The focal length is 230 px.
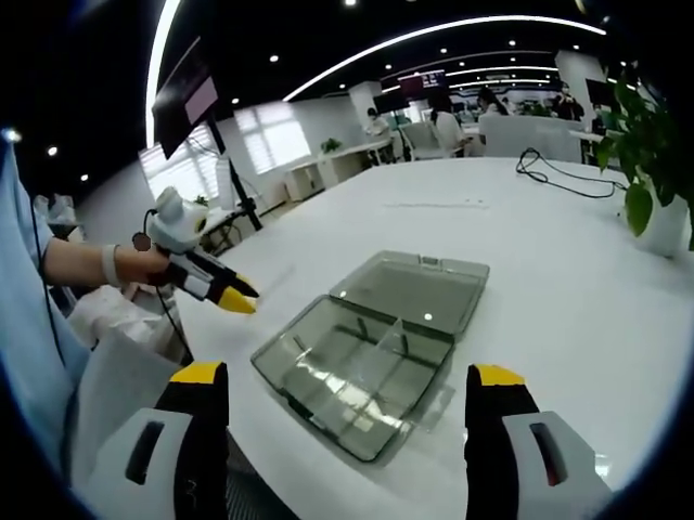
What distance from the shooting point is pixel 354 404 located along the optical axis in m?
0.178

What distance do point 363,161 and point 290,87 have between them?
8.971 feet

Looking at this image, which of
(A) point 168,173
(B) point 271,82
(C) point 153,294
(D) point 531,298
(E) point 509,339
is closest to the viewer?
(E) point 509,339

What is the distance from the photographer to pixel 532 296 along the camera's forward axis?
0.201 meters

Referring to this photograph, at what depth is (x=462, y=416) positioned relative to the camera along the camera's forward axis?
137 mm

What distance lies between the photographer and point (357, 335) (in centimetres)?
25.4

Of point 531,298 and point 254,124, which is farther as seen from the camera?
point 254,124

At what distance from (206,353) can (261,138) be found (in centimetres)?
522.6

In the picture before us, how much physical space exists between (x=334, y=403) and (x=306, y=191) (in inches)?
195.06

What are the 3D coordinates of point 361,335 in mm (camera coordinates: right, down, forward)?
(16, 80, 251)

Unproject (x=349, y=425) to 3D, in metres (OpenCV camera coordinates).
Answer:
(0.002, 0.139, 0.163)

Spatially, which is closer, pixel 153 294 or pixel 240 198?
pixel 240 198

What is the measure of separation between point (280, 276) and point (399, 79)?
277.6 centimetres

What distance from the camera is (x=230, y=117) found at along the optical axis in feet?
12.135

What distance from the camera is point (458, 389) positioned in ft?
0.524

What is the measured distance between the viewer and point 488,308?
8.60 inches

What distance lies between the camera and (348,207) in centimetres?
69.3

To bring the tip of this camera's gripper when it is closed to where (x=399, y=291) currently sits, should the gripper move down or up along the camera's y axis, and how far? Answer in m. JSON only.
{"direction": "up", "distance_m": 0.030}

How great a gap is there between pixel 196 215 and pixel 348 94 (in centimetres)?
692.6

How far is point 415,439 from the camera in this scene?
0.446 ft

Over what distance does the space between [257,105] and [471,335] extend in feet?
18.640

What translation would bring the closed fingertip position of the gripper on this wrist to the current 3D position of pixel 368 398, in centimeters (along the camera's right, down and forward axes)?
(1.4, 5.9, 5.6)

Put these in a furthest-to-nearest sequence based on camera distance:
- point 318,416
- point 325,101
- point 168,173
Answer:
point 325,101 → point 168,173 → point 318,416

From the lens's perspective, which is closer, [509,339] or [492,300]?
[509,339]

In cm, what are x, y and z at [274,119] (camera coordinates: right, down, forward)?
(-168.2, -335.3, 433.5)

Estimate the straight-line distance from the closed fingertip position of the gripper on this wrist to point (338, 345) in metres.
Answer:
0.128

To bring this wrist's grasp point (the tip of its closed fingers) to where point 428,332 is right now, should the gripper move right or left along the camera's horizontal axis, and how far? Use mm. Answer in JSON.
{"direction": "right", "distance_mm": 64}
